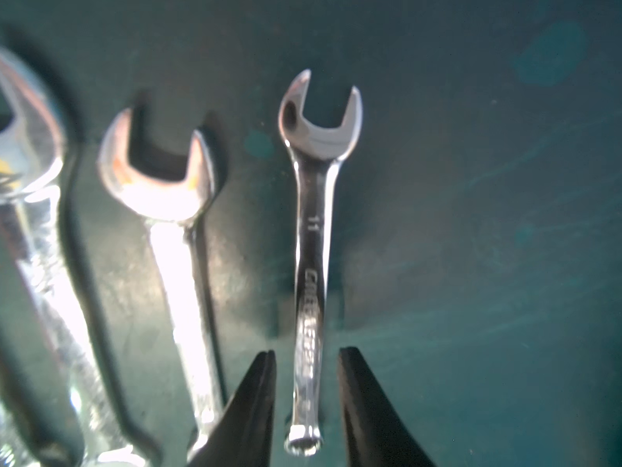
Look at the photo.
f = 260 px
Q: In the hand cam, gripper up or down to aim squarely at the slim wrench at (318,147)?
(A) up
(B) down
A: A
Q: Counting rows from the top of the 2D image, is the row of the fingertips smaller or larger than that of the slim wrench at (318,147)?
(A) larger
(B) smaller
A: A
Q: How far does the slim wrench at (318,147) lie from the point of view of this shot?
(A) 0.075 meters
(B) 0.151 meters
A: A
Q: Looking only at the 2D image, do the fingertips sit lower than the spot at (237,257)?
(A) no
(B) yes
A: B
